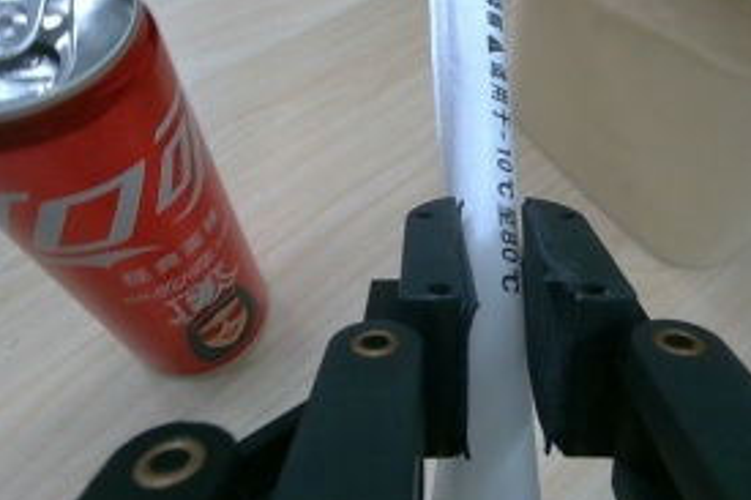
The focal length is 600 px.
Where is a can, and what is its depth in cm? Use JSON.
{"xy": [25, 88], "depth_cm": 11.9}
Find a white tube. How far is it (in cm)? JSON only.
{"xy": [487, 498], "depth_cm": 8.7}
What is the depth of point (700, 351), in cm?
7.0
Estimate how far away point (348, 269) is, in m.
0.261
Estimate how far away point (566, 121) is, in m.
0.272
